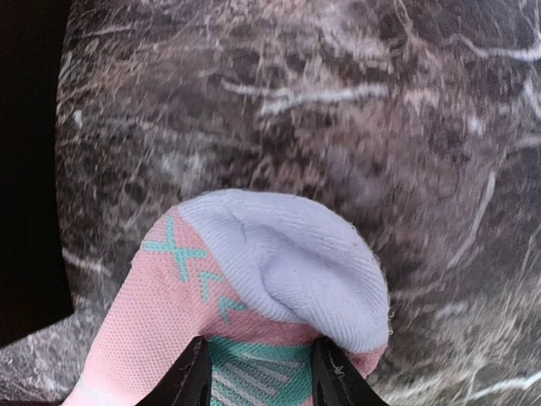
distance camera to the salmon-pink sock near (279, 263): 0.085 m
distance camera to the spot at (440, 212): 0.092 m
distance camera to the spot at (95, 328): 0.109 m
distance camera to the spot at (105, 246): 0.108 m
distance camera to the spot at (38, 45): 0.094 m
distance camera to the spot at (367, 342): 0.078 m
